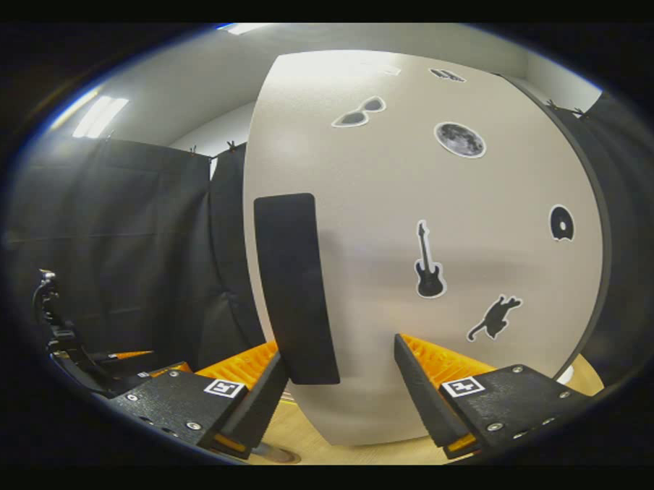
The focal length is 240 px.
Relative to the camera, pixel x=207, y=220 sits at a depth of 96.0 centimetres.
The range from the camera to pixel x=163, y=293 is 95.2 centimetres.
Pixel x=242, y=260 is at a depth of 86.9 centimetres.
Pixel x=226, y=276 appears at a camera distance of 89.6 centimetres.
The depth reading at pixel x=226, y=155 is 99.1 centimetres.
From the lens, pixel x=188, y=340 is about 94.7 centimetres away.
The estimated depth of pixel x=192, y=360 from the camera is 93.0 centimetres.
